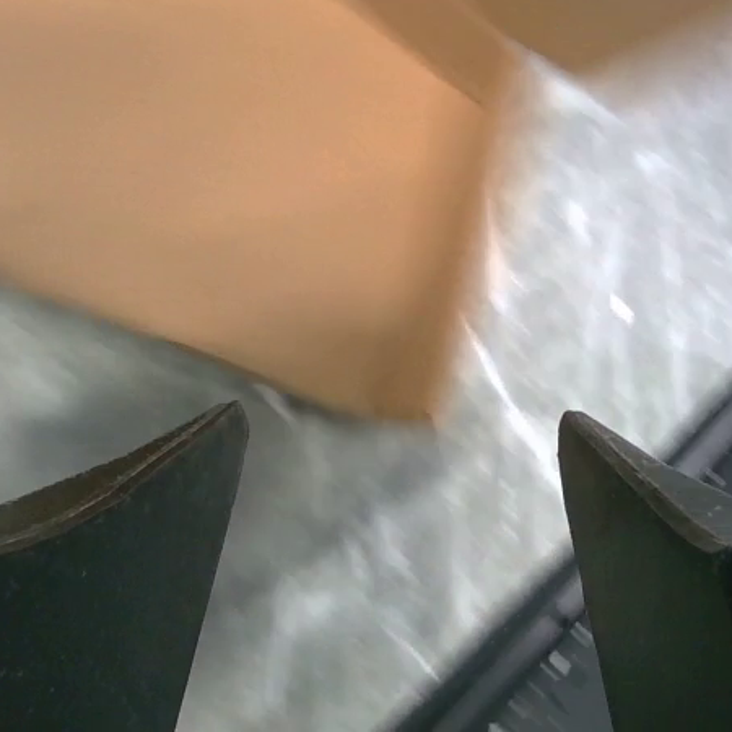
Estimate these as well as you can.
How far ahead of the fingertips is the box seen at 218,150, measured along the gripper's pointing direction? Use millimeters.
78 mm
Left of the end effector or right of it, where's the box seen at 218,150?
Left
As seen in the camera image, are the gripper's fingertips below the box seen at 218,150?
Yes
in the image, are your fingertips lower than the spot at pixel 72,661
No
